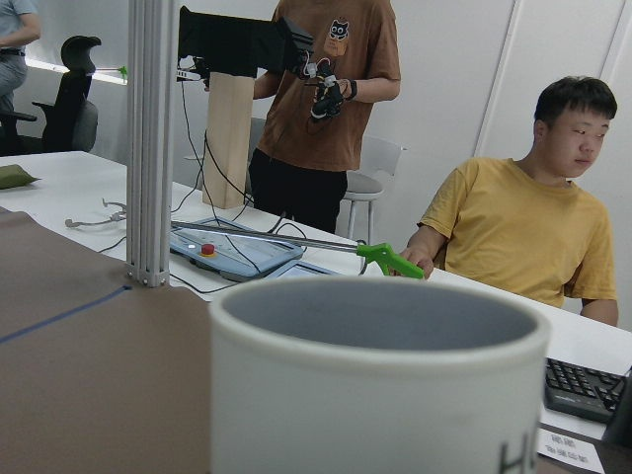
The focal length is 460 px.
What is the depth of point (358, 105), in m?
1.655
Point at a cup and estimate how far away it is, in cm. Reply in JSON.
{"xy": [343, 374], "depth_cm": 9.3}
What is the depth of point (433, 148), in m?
2.364
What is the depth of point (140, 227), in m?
0.666
